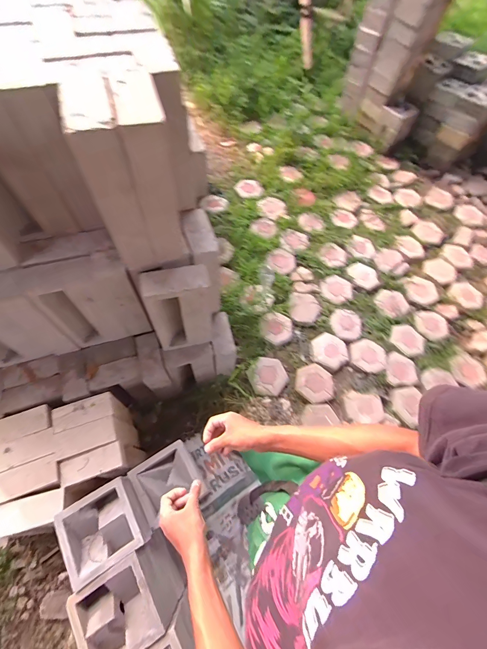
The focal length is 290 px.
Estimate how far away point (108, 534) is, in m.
0.81
